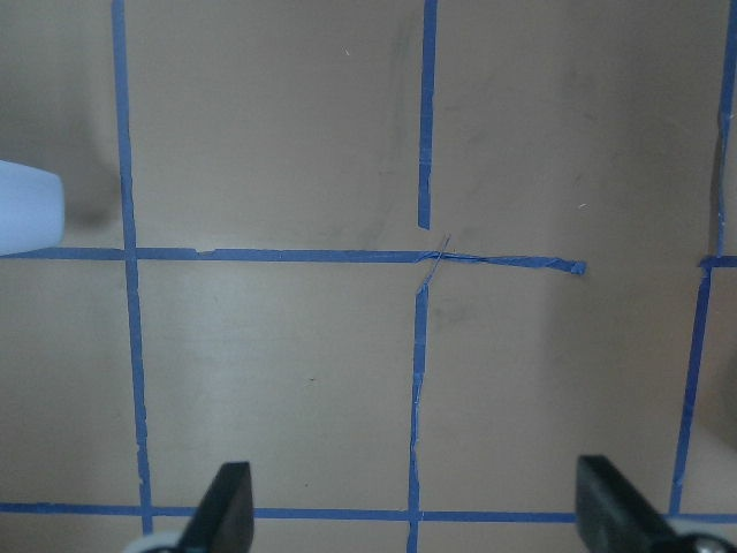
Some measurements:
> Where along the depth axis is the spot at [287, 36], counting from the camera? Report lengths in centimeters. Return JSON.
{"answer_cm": 41.7}
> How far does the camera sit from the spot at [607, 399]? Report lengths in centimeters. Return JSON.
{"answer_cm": 46.7}
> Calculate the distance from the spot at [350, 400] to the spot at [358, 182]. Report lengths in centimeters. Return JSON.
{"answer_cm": 18.8}
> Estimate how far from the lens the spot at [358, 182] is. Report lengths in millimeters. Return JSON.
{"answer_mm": 436}
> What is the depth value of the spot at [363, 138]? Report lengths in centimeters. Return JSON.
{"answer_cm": 43.0}
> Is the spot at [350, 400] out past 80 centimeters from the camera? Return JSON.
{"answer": false}
